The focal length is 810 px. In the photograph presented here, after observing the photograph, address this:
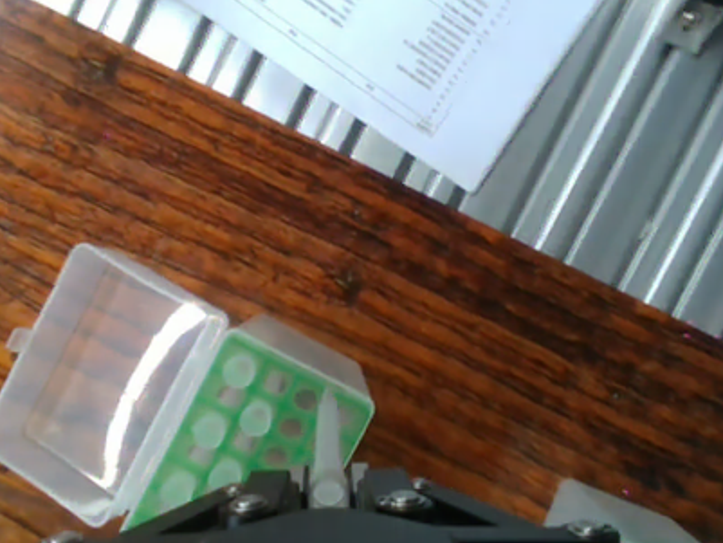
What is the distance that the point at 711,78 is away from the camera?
21.39 inches

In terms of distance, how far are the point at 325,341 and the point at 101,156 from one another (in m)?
0.19

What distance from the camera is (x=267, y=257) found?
0.54m

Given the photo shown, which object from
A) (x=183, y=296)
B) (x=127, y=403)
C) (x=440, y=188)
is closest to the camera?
(x=183, y=296)

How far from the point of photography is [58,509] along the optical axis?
55.1 cm

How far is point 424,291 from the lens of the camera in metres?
0.55

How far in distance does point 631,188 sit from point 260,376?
28.9 centimetres

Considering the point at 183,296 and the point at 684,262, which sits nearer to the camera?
the point at 183,296

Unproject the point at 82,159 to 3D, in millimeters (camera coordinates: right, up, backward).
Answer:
(-186, 75, -539)

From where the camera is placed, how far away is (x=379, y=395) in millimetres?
550

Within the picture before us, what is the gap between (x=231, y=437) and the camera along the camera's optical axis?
16.14 inches

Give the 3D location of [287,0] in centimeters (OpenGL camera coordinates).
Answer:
(-4.9, 17.8, -53.4)

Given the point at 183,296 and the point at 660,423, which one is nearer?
the point at 183,296

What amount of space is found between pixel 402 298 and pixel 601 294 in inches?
5.19

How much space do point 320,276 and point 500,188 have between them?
134mm

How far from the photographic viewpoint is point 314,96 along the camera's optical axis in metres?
0.54

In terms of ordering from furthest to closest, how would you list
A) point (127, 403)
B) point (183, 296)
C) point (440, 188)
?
point (440, 188)
point (127, 403)
point (183, 296)

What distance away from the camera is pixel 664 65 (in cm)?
54.2

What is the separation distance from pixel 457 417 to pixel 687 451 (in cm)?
15.5

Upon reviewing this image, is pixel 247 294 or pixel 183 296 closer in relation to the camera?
pixel 183 296

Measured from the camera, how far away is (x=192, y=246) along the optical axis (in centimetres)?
54.2

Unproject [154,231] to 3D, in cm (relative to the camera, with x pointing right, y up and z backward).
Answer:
(-13.9, 2.7, -54.2)

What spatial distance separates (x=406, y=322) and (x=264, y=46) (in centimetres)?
20.6
